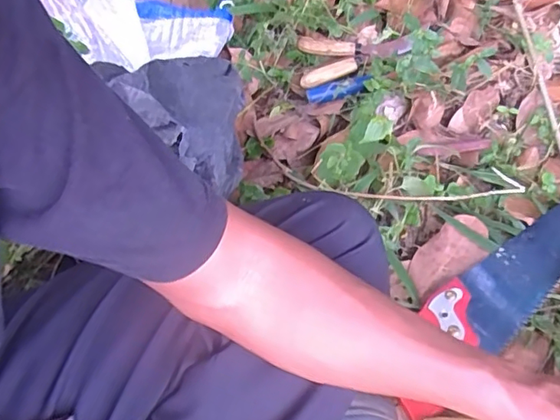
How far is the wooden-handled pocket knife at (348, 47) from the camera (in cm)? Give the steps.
Edge pixels: (297, 46), (412, 46)
Real span across the line of sight ~ 17.9 cm
Apparent span = 412 - 297 = 115 px
Focal length ~ 520 px
Distance = focal length * real span / apparent span = 520 * 17.9 / 115 = 80.9 cm
